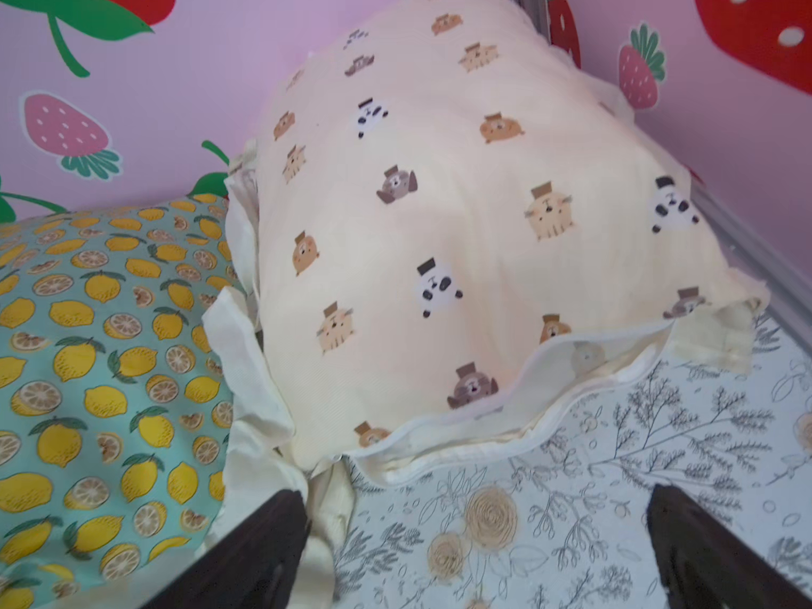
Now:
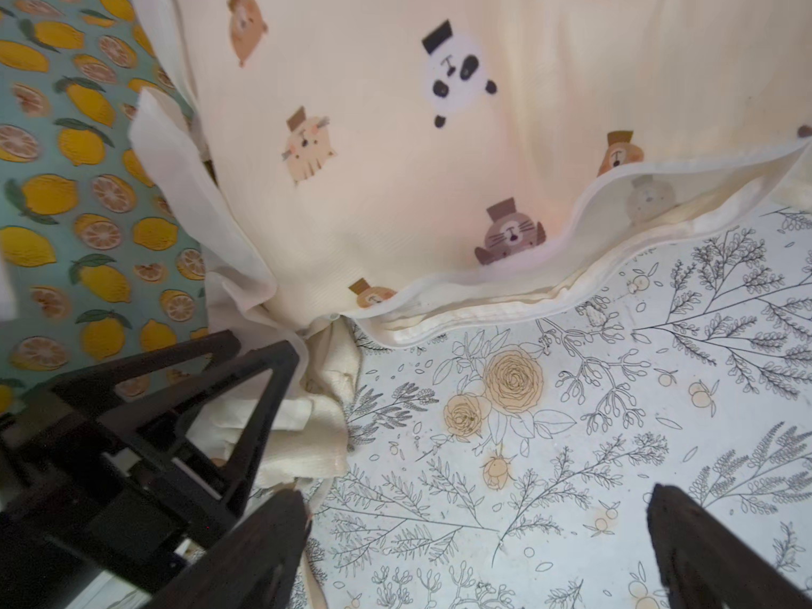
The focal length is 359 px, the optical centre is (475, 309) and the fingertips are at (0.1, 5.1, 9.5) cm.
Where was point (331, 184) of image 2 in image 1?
[349, 352]
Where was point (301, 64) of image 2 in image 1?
[337, 278]
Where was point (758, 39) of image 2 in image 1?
[624, 264]
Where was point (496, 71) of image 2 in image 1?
[462, 284]
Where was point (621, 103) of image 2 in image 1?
[548, 298]
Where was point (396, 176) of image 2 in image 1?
[395, 349]
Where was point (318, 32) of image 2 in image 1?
[351, 260]
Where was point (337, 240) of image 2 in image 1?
[348, 393]
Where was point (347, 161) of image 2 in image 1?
[363, 337]
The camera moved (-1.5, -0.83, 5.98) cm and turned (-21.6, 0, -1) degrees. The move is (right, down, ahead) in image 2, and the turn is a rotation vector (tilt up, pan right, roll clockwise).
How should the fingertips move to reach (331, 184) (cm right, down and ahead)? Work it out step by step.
Match in image 1: (349, 352)
Lens distortion: small, but non-square pixels can throw off triangulation
Depth by eye ≈ 16.7 cm
Right of the camera ≈ -6.7 cm
Down from the camera ≈ -5.4 cm
From the fingertips = (right, down, depth) - fingertips = (-6.7, -5.4, 16.7) - (0.1, 5.1, 9.5) = (-6.8, -10.5, 7.2) cm
Would closing now pinch that exact spot? no
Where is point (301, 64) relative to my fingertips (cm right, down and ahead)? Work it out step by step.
Match in image 1: (337, 278)
Lens distortion: small, but non-square pixels can throw off triangulation
Depth by eye ≈ 16.7 cm
Right of the camera ≈ -8.1 cm
Down from the camera ≈ -10.6 cm
From the fingertips = (right, down, depth) - fingertips = (-8.1, -10.6, 16.7) - (0.1, 5.1, 9.5) = (-8.2, -15.7, 7.2) cm
Would closing now pinch that exact spot? no
